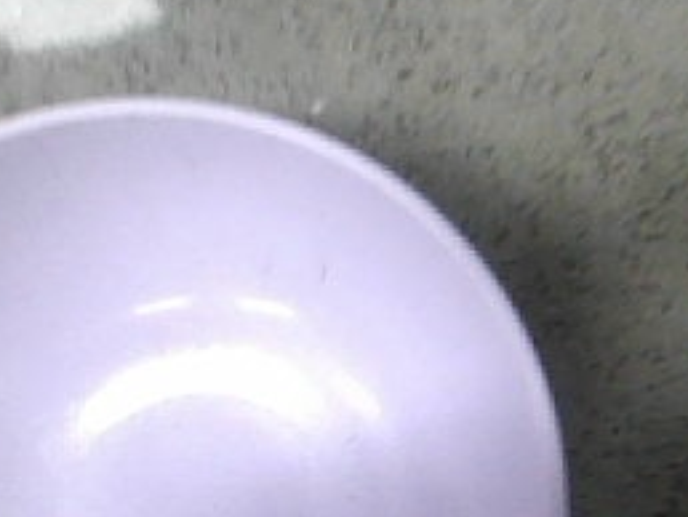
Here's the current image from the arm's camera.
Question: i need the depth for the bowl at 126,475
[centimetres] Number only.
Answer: 25.3

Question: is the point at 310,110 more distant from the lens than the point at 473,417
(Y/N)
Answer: Y.

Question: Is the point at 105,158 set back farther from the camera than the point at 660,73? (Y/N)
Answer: N.

